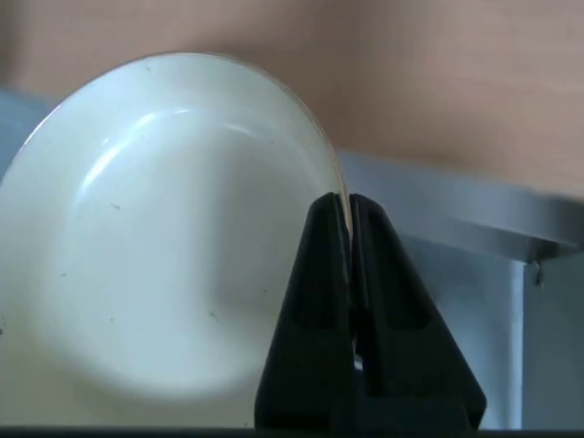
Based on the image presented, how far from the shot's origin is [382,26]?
196mm

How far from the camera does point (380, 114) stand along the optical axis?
0.608ft

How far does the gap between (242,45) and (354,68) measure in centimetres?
6.6

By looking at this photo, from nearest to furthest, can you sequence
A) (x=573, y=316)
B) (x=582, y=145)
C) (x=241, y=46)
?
(x=582, y=145), (x=241, y=46), (x=573, y=316)

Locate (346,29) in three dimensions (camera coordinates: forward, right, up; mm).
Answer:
(201, 28, 96)

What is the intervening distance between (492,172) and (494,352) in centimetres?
80.0

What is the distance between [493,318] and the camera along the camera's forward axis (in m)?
0.832

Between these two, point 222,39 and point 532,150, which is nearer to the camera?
point 532,150

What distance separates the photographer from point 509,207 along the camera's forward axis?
1.528 ft

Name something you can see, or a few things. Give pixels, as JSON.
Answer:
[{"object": "plate", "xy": [159, 231]}]

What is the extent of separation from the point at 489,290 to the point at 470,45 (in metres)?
0.784

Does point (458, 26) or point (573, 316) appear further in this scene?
point (573, 316)

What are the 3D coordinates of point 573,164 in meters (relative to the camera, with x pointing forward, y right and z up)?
(0.154, 0.113, 0.022)

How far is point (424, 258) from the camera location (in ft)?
2.943

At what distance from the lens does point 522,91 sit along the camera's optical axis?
167 mm

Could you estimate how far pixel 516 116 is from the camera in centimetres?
16.6

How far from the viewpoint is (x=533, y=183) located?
0.515ft

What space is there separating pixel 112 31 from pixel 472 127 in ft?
0.722
